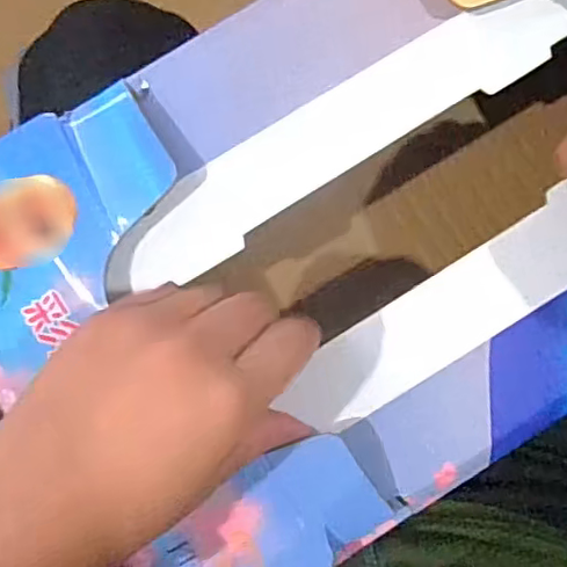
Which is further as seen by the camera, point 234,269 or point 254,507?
point 234,269

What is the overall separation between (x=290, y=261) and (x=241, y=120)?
10.8 centimetres

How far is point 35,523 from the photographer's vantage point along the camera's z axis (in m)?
0.231

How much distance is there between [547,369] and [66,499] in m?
0.218

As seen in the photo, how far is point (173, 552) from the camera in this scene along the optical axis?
1.070 feet

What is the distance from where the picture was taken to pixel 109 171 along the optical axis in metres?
0.313

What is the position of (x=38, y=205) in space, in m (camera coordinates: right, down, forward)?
(-0.109, -0.036, 0.317)

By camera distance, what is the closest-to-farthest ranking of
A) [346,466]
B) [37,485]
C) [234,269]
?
[37,485] → [346,466] → [234,269]

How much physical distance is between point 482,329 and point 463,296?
0.061 feet

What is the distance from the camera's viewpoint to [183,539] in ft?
1.062

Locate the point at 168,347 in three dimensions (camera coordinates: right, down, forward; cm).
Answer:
(-3.9, 2.2, 24.8)

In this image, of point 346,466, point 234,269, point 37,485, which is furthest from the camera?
point 234,269

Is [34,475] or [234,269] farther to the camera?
[234,269]

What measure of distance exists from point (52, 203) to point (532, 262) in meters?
0.227

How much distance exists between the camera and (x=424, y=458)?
320mm

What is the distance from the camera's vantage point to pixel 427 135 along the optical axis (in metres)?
0.394

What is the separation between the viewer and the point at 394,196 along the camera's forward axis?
0.399 m

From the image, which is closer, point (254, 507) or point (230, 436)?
point (230, 436)

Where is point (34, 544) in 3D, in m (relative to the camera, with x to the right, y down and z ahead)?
(-0.078, 0.083, 0.230)

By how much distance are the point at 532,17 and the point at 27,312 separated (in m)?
0.277

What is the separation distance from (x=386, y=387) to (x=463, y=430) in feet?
0.137

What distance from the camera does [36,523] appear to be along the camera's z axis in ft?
0.758

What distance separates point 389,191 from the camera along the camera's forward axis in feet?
1.310
